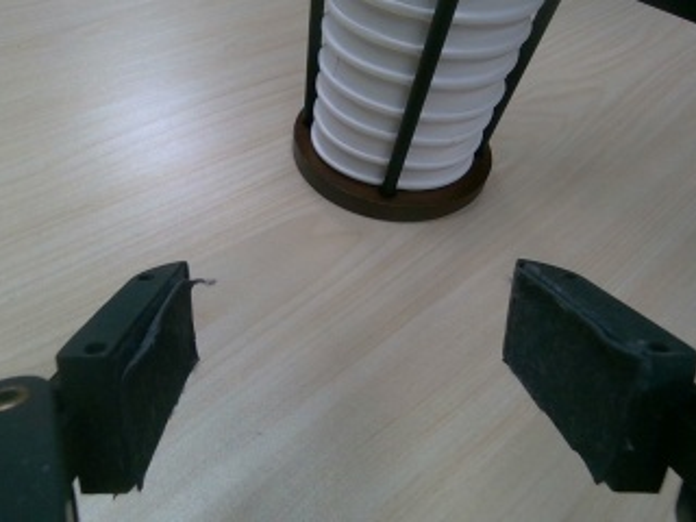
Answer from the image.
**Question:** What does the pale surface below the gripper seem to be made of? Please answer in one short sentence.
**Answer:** It seems to be made of wood or a wood-look laminate.

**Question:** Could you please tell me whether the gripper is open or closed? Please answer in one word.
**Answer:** Open

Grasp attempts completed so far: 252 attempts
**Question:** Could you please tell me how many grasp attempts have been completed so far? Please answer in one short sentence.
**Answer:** So far, 252 grasp attempts have been completed.

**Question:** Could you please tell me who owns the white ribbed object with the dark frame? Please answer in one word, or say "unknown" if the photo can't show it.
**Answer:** Unknown

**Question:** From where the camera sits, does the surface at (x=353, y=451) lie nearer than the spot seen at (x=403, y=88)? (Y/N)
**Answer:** Y

